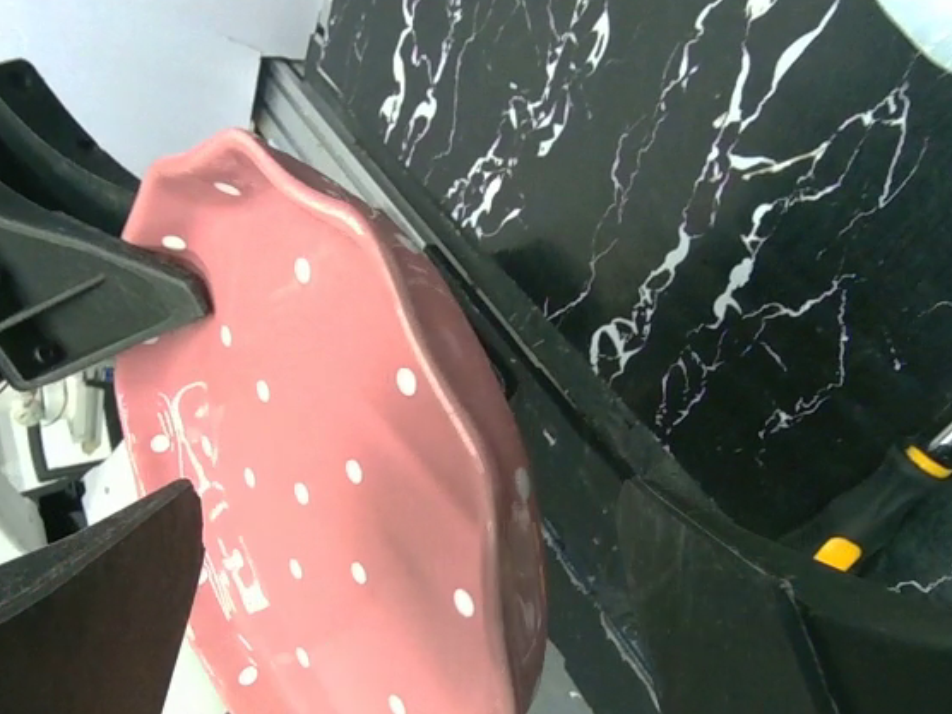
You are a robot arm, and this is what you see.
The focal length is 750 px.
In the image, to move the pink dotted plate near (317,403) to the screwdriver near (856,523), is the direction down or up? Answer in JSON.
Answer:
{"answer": "down"}
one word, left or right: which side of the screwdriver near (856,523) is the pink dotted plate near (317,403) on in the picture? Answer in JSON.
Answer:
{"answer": "left"}
